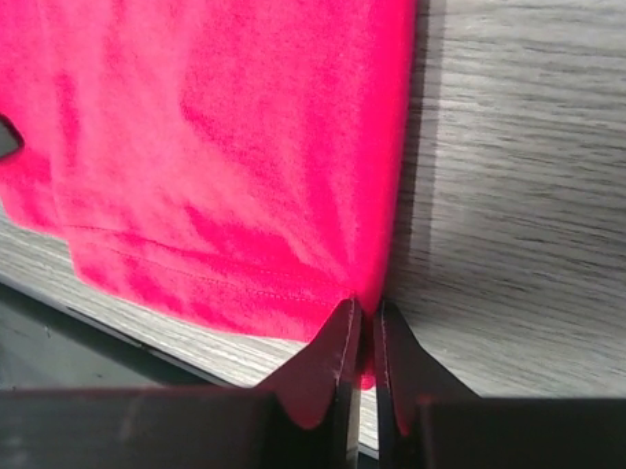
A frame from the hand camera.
From the camera, how far is the red cloth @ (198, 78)? Roughly is fine.
145 millimetres

How far left or right should I steer the arm to line up with the red cloth? Roughly is fine.
46 millimetres left

